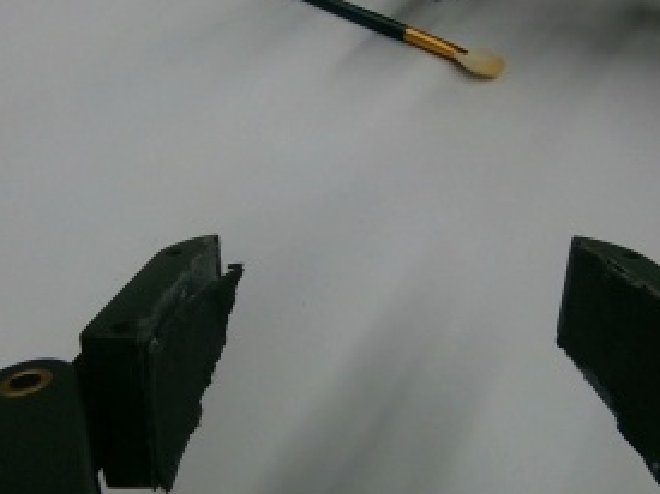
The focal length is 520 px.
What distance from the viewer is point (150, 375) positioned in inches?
2.76

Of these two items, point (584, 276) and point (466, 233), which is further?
point (466, 233)

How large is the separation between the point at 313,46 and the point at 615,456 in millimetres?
232

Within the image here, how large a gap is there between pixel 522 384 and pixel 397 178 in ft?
0.329

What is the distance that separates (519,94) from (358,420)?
186 millimetres

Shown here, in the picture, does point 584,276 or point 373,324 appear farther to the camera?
point 373,324

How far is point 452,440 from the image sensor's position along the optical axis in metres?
0.171

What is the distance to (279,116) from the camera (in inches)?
9.78

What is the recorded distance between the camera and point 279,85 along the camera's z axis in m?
0.260

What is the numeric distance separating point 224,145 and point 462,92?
12.3cm

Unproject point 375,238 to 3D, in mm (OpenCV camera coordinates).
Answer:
(19, -4, 213)

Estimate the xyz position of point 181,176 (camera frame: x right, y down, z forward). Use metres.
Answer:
(-0.064, -0.031, 0.226)

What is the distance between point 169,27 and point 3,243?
145mm

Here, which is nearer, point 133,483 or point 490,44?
point 133,483

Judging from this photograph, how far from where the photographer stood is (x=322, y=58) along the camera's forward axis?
273 mm

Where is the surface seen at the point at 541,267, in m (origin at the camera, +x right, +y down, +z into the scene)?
(0.086, 0.008, 0.208)

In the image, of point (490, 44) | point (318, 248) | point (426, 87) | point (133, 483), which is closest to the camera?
point (133, 483)

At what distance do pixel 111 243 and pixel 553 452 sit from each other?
0.177 metres

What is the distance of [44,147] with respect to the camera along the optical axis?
0.762ft

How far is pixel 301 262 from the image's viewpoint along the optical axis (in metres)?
0.205

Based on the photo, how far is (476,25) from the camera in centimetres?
29.5

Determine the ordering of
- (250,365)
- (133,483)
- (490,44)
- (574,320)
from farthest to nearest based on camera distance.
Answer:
(490,44) → (250,365) → (574,320) → (133,483)

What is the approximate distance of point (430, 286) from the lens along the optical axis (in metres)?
0.202
